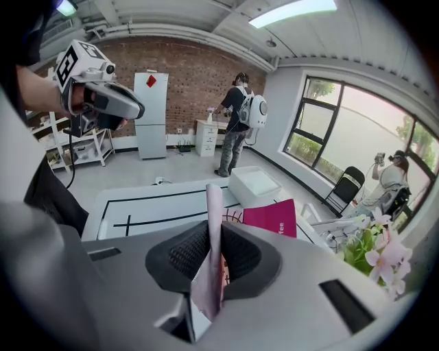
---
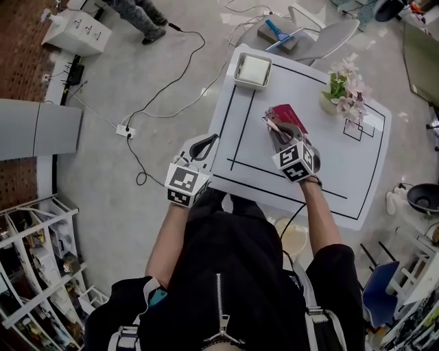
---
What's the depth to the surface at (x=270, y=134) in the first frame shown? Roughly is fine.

2.7 m

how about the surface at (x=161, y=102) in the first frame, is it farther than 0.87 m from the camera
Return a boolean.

true

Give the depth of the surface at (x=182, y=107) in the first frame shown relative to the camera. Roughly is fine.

2.0 m

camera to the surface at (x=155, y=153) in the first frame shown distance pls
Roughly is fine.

1.8 m

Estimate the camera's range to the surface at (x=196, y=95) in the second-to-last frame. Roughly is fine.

2.0 m

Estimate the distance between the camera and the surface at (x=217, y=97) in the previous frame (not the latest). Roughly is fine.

2.2 m

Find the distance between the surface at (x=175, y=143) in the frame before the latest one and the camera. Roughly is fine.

2.4 m

